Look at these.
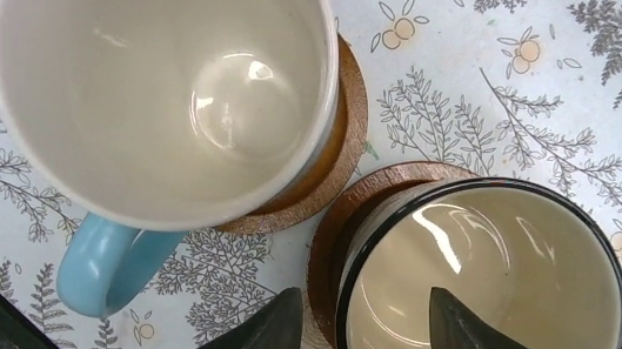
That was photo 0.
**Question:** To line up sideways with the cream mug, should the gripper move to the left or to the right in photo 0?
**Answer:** right

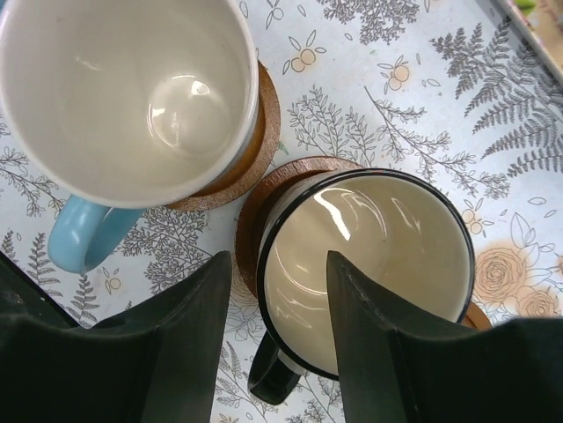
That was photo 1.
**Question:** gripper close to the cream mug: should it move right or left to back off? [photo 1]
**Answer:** left

